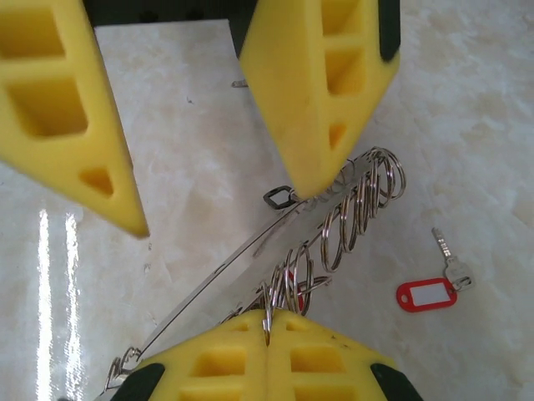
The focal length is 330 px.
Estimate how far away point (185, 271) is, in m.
0.231
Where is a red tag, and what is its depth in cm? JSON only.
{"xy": [430, 294], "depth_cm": 25.0}
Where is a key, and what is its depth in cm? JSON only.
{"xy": [456, 271], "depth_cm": 26.2}
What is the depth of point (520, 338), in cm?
24.8
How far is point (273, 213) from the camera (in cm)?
26.1
